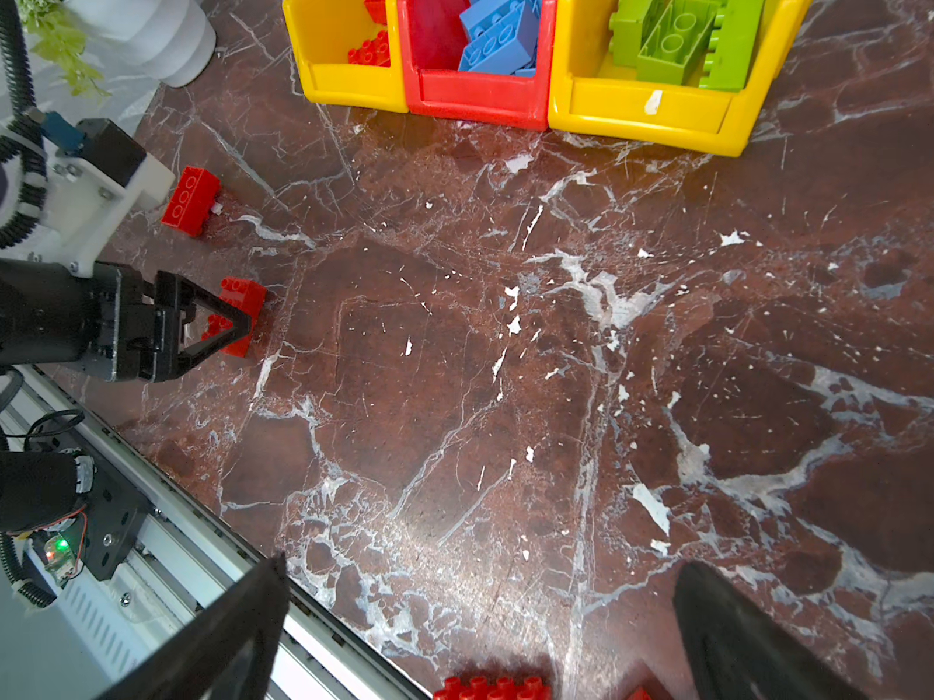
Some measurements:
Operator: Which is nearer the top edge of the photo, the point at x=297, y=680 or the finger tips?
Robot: The finger tips
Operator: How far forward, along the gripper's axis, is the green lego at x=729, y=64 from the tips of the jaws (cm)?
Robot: Approx. 21.6 cm
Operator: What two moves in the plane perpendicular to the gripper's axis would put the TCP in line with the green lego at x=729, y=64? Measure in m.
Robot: Right 0.154 m, then up 0.125 m
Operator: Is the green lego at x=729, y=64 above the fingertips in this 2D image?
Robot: Yes
